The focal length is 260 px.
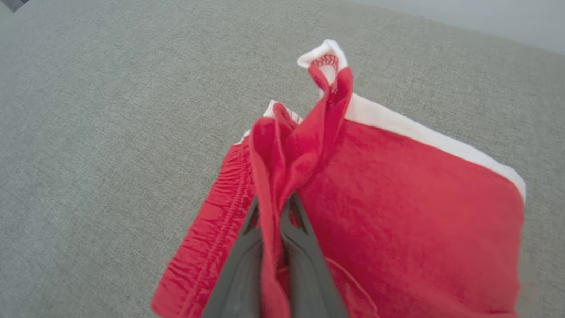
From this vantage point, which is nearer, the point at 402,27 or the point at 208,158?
the point at 208,158

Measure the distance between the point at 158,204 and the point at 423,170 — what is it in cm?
17.7

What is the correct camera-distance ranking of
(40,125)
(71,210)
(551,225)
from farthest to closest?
(40,125), (71,210), (551,225)

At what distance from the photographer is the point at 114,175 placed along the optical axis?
194 mm

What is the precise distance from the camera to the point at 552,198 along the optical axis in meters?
0.14

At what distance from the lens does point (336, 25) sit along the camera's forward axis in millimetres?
253

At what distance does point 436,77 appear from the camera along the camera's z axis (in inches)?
8.04

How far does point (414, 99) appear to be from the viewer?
193 mm

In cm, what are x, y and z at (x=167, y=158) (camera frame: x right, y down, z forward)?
(-8.6, 0.0, 19.3)

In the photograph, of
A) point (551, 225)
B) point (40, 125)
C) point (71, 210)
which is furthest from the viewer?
point (40, 125)

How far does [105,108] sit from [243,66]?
0.409 ft

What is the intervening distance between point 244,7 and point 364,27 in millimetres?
126

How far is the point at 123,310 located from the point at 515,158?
10.54 inches

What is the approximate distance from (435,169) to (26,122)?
34.6 cm

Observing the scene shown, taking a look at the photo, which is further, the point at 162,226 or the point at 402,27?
the point at 402,27

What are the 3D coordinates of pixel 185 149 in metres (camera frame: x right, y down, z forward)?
(-0.072, -0.007, 0.195)

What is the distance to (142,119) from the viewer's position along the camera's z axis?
21.5 cm

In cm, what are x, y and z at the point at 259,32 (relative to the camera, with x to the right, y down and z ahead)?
(-2.1, -11.8, 25.5)

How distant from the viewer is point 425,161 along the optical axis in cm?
15.9

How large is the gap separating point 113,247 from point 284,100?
162mm

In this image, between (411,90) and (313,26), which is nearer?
(411,90)

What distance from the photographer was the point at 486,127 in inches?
6.85

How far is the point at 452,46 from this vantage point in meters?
0.22
